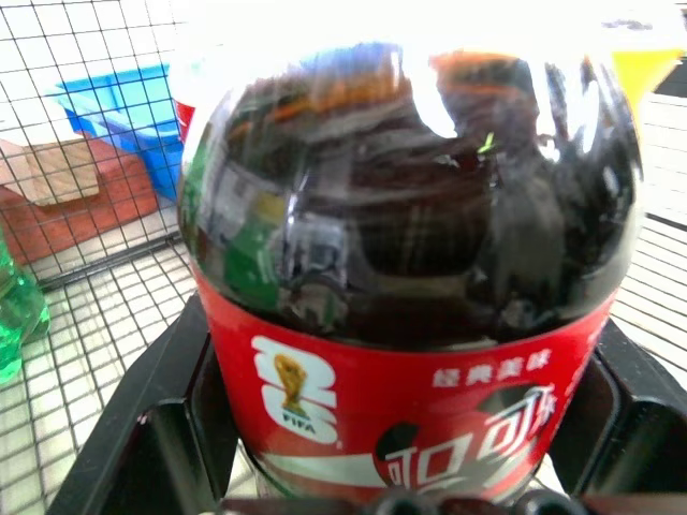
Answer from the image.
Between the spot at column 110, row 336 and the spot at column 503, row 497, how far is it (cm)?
20.7 centimetres

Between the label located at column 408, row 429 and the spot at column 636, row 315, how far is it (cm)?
21.0 centimetres

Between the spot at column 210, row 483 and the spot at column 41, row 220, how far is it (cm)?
26.3 centimetres

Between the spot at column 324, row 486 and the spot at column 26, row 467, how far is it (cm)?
15.9 centimetres

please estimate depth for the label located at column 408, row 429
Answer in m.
0.056 metres

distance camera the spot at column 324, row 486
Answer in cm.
6.2 centimetres

